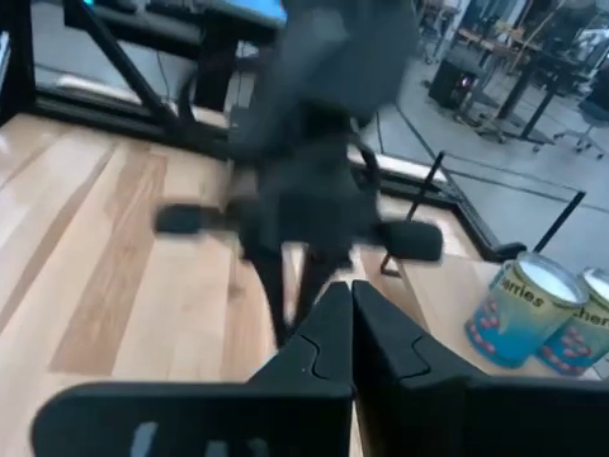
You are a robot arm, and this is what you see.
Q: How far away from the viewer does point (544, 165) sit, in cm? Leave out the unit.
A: 415.0
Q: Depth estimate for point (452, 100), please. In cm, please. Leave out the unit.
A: 453.3
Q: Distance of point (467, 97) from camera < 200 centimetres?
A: No.
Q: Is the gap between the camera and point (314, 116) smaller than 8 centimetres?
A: No.
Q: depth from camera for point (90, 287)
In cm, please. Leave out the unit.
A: 40.3
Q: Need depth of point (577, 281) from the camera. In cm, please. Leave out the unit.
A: 39.0
